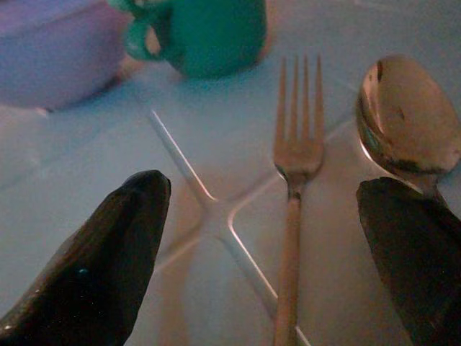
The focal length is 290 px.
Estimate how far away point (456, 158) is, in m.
0.108
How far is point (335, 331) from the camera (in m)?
0.082
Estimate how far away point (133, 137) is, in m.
0.168
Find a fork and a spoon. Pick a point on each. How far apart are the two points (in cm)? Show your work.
Fork: pixel (294, 187), depth ≈ 12.0 cm
Spoon: pixel (407, 120), depth ≈ 12.0 cm
Gap across the image ≈ 5.4 cm
Depth gap = 12.0 − 12.0 = 0.0 cm
Distance = √(gap across the image² + depth gap²) = √(5.4² + 0.0²) = 5.4 cm
